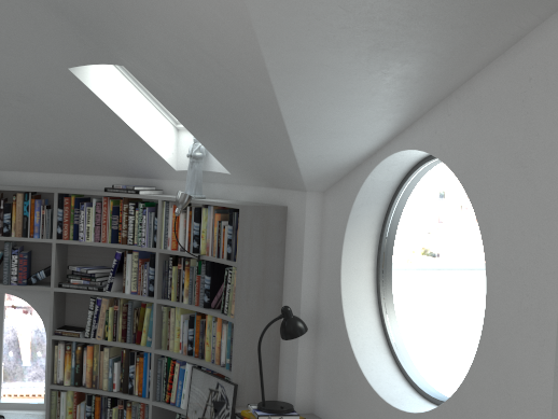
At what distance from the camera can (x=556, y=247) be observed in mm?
4330

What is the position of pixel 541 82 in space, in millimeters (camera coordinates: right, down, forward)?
(1195, -581, 4443)

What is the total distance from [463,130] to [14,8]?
9.59 feet

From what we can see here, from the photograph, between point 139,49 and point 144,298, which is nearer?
point 139,49

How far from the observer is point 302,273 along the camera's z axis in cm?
630

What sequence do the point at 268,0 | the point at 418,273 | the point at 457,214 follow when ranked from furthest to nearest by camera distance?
the point at 457,214 > the point at 418,273 > the point at 268,0

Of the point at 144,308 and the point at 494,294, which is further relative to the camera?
the point at 144,308

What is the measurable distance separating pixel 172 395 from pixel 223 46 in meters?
3.31

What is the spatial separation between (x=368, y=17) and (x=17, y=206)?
4.09 meters

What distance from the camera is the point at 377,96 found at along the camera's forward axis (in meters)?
4.98

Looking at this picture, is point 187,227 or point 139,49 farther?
point 187,227

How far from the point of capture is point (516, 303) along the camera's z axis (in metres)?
4.56

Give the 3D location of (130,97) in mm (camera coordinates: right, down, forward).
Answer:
(-1072, -811, 6857)

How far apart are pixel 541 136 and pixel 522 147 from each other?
0.13 metres

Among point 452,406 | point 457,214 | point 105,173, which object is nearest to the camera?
point 452,406

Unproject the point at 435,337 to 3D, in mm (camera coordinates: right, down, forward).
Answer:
(3701, 3038, 22911)

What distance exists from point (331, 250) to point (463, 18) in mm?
2262

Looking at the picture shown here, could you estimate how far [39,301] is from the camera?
7.74 metres

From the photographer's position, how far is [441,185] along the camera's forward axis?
107 feet

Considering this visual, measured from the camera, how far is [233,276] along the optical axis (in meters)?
6.48

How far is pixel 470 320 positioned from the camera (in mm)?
23036

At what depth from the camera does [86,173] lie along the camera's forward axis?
765cm

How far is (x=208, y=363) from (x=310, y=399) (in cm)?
82
